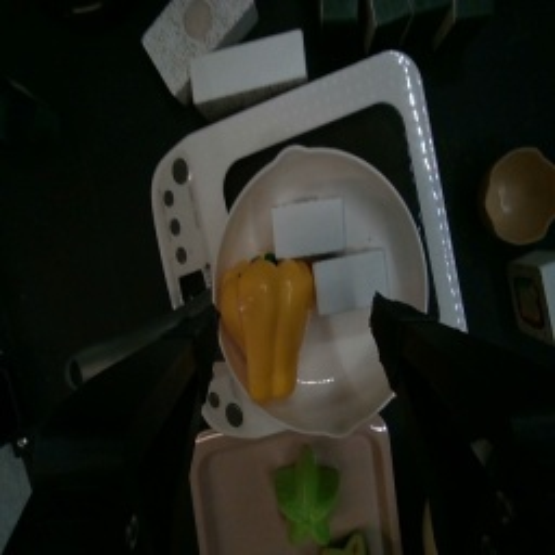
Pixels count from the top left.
> What's the distance to the white tray at <412, 133> from the camera position?
8.1 inches.
> What's the distance to the pink board at <259, 488> from the camera position?
10.2 inches.
> What's the distance to the spot at pixel <16, 386> from the camera position?
10.6 inches.
